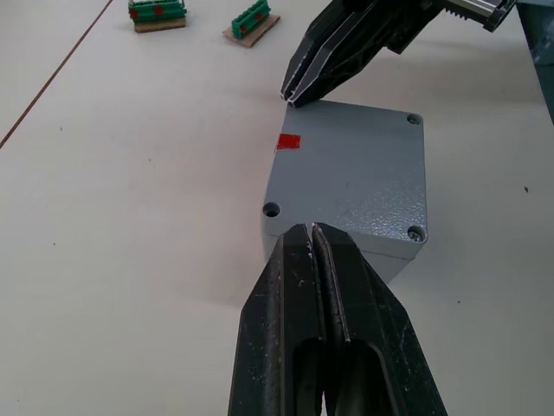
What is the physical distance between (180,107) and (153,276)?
0.13 m

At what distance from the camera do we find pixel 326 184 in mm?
154

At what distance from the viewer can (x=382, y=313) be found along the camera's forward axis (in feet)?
0.20

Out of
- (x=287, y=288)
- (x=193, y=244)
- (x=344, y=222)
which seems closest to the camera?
(x=287, y=288)

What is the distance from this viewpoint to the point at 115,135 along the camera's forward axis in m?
0.23

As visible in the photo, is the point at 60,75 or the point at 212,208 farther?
the point at 60,75

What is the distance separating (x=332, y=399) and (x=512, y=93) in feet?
0.97

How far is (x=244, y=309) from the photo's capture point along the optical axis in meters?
0.07

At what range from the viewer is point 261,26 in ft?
0.96

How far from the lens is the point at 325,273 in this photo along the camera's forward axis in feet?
0.23

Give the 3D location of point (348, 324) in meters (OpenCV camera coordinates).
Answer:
(0.012, 0.020, 0.059)

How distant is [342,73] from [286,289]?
138 mm

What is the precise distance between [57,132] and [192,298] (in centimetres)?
15.6

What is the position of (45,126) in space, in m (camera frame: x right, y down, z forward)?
(-0.162, -0.056, 0.236)

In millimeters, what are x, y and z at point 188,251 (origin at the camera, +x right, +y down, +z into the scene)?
(-49, 25, 190)

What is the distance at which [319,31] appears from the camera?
0.17m

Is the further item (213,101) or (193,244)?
(213,101)

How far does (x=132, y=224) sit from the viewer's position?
7.78 inches

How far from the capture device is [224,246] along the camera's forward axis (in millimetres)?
190

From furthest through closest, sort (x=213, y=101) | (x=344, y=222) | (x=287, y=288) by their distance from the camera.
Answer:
(x=213, y=101) > (x=344, y=222) > (x=287, y=288)

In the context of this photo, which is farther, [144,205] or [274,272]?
[144,205]

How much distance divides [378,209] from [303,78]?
0.07m

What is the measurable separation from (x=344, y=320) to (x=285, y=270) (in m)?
0.02
